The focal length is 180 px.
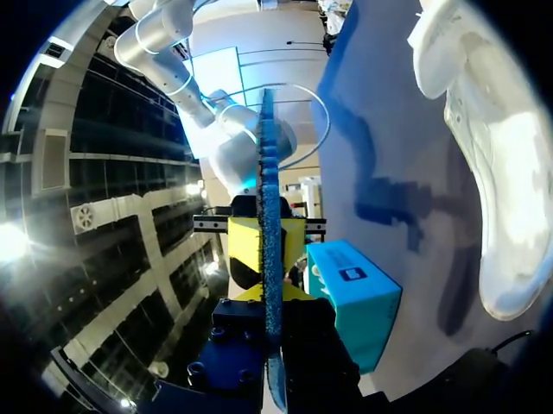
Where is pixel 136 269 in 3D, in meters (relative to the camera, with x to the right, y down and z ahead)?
(-3.407, 1.432, 3.374)

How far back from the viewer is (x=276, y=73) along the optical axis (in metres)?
1.47

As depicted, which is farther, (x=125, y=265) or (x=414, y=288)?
(x=125, y=265)

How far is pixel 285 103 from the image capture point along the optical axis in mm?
1839

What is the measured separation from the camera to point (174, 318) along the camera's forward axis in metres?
4.16

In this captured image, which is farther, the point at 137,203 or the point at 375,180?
the point at 137,203

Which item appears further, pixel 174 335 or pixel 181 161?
pixel 181 161

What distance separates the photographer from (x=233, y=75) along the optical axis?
1.22 meters

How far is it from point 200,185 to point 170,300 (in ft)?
13.50

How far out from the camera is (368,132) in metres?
0.35

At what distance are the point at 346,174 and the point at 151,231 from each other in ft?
16.56

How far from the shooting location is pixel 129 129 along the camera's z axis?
3214mm

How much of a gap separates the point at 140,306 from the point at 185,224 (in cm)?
301.0

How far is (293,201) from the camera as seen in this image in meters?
2.10

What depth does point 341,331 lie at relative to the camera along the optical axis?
0.27 m

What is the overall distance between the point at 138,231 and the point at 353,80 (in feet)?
16.34

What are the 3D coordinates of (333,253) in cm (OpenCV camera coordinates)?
(17.2, 12.3, 51.1)

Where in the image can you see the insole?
(272, 216)
